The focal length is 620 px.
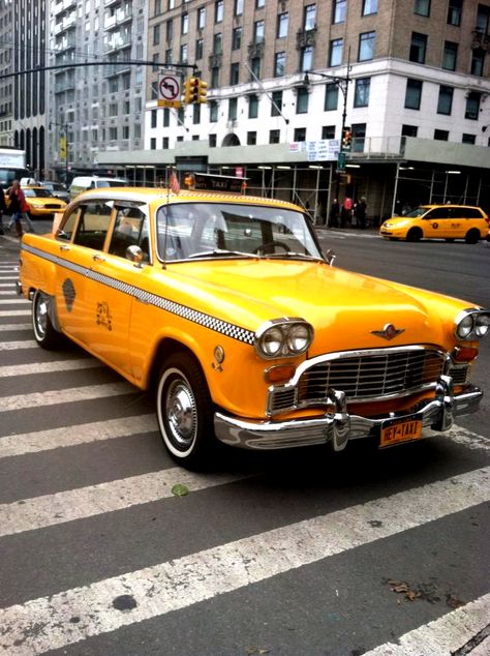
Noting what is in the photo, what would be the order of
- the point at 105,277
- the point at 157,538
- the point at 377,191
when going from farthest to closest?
the point at 377,191
the point at 105,277
the point at 157,538

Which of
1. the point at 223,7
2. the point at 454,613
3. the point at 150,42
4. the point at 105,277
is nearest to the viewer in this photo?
the point at 454,613

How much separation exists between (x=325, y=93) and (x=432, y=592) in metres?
47.6

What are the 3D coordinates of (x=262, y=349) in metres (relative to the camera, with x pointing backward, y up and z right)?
(-3.47, -0.12, 0.10)

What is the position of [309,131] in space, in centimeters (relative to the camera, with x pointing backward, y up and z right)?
(-4803, 1512, 499)

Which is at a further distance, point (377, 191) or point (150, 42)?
point (150, 42)

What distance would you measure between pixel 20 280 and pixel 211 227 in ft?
12.4

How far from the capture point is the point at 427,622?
2.76 m

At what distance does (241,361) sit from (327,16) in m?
49.0

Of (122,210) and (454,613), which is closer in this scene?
(454,613)

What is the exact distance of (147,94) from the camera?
218 ft

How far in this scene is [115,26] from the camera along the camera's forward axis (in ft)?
237

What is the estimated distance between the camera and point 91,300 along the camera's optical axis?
18.1 ft

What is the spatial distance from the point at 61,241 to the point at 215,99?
54.2m

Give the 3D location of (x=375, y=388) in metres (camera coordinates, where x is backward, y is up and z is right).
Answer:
(-3.89, -0.38, 0.82)

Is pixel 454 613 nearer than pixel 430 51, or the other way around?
pixel 454 613

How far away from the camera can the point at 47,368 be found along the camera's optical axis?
6.33m

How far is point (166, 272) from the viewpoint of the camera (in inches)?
179

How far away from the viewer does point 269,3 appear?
51.0 meters

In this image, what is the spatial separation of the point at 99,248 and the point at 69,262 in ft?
1.81

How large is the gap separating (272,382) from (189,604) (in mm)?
1269

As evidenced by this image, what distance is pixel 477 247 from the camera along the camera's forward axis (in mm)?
27500

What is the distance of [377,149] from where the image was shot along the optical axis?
39.6m
